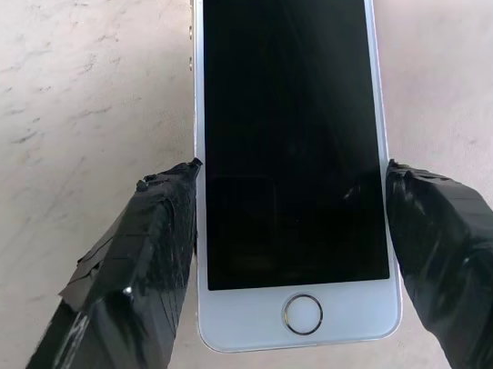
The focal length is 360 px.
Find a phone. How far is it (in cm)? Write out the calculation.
Pixel: (290, 142)
Endpoints: (193, 144), (385, 138)
Apparent span = √((385 − 193)² + (144 − 138)²) = 192 px
Actual span ≈ 5.4 cm
Distance from the camera = focal length × actual span / apparent span = 360 × 5.4 / 192 = 10.1 cm
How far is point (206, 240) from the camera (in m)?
0.094
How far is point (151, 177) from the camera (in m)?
0.089
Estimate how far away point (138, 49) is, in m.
0.115
